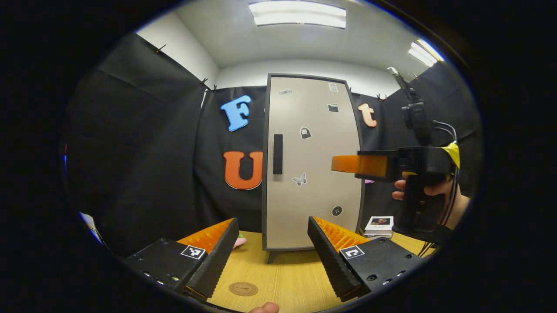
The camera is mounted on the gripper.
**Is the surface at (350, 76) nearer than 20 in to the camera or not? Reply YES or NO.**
NO

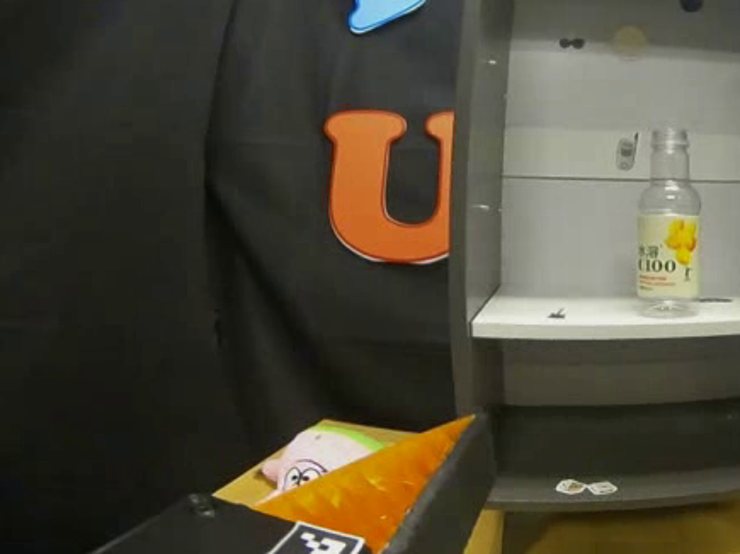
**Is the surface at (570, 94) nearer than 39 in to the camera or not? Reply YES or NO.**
YES

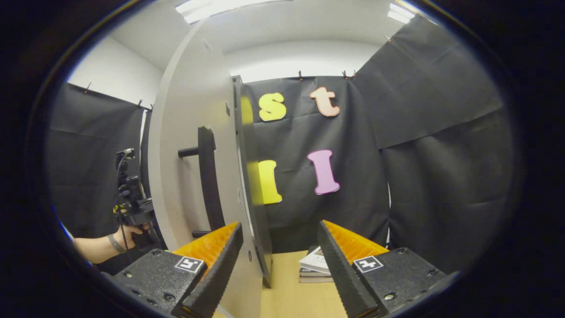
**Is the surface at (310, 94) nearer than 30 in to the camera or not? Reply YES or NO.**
NO

